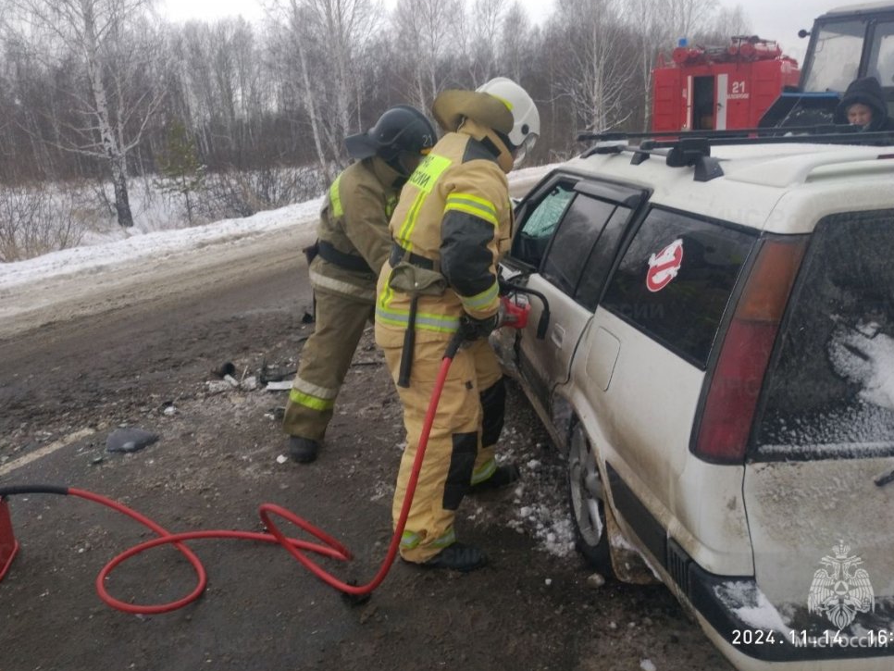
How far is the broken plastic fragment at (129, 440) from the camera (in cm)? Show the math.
Edge pixels: (106, 440), (158, 440)
Real size ≈ 31.2 cm
Size in pixels = 158 - 106 = 52 px
Focal length ≈ 700 px
Distance = focal length · real size / size in pixels = 700 · 31.2 / 52 = 420.0 cm
